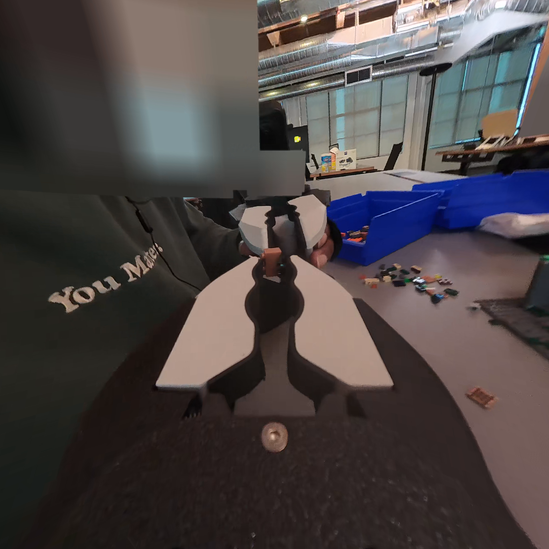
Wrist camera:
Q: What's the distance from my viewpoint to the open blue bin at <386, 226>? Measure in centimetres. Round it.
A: 45 centimetres
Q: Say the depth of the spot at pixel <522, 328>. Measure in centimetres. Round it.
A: 26 centimetres
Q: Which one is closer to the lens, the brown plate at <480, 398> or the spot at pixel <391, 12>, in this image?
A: the brown plate at <480, 398>
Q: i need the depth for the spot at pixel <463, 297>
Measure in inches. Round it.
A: 13 inches
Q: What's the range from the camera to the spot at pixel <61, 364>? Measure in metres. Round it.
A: 0.14 metres
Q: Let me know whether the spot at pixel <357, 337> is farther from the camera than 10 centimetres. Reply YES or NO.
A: NO
